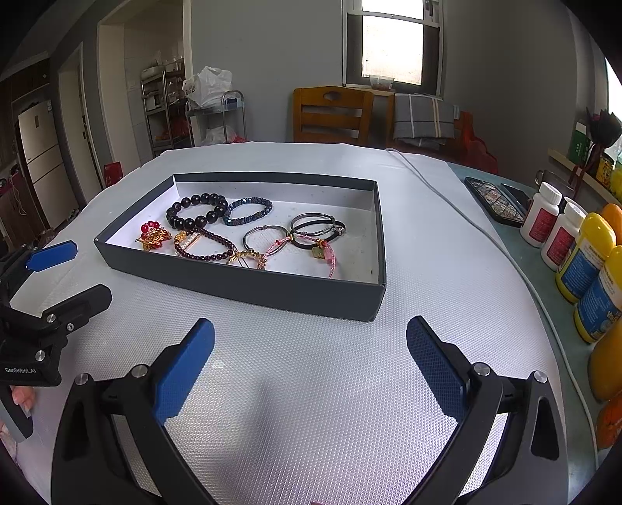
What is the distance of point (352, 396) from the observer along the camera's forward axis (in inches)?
5.01

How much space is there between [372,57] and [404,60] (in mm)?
182

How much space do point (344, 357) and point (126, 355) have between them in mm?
170

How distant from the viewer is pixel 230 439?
103 millimetres

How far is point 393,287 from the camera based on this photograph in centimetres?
19.5

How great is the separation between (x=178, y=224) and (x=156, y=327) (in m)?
0.137

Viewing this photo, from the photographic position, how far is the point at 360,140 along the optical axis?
1044 millimetres

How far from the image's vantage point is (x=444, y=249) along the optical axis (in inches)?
9.20

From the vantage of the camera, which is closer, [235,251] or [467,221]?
[235,251]

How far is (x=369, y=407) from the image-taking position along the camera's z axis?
12.1 centimetres

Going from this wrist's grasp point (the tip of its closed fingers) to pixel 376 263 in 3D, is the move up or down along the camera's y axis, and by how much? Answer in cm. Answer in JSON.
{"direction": "up", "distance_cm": 3.0}

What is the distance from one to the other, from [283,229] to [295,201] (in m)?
0.066

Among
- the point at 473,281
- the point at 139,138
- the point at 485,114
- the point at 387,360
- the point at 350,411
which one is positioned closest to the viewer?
the point at 350,411

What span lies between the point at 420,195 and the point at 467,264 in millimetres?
153

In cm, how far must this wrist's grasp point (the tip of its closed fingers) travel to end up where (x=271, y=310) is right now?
5.8

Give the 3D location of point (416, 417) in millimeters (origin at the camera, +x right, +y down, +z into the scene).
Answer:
(66, 100, 111)

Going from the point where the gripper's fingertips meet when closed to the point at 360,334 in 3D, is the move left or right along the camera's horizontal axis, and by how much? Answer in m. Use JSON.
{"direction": "right", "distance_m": 0.037}

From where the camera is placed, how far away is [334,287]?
5.87 inches

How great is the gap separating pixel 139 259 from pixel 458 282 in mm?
298

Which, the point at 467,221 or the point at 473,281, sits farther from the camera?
the point at 467,221

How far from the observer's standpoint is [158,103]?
1708 mm

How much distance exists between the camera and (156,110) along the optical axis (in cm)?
173.1

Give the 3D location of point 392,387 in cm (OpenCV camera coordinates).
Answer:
(5.4, 8.5, 12.9)

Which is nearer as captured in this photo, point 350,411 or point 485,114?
point 350,411

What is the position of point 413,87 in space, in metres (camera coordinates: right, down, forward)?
(0.557, -0.883, 0.944)

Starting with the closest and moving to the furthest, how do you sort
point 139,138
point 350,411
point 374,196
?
1. point 350,411
2. point 374,196
3. point 139,138

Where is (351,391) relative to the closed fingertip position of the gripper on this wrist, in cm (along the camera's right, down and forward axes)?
(2.6, 4.8, 0.1)
